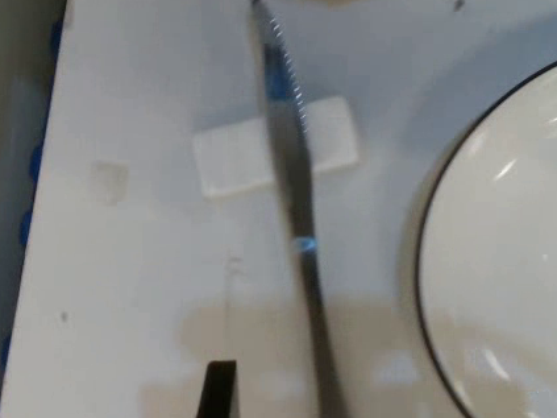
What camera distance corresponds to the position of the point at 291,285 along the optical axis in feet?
1.190

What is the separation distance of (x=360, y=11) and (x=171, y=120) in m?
0.101

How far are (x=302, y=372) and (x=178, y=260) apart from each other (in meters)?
0.079

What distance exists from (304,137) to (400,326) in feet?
0.306

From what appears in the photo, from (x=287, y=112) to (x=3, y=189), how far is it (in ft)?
1.376

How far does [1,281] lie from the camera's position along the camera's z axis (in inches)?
28.02

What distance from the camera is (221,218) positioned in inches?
14.69

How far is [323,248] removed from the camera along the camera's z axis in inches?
14.20

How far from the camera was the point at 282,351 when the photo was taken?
362mm

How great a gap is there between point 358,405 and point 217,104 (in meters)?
0.153

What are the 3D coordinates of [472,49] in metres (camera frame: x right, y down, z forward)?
(0.084, -0.069, 0.353)

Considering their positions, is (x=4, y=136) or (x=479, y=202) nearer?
(x=479, y=202)

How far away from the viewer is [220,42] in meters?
0.381

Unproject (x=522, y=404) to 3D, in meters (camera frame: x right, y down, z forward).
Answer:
(0.100, 0.080, 0.327)

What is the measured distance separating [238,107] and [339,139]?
56 mm

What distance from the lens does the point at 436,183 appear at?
0.320 metres

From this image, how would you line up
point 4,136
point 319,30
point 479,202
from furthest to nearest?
point 4,136 > point 319,30 > point 479,202

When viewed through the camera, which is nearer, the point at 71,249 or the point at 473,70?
the point at 473,70

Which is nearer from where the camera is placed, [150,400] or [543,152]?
[543,152]

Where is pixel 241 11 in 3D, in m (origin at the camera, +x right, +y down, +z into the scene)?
(-0.017, -0.093, 0.379)

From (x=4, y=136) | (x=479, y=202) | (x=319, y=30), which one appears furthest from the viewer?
(x=4, y=136)

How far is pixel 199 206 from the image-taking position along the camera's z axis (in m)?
0.376

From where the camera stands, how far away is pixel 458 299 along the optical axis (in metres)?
0.331
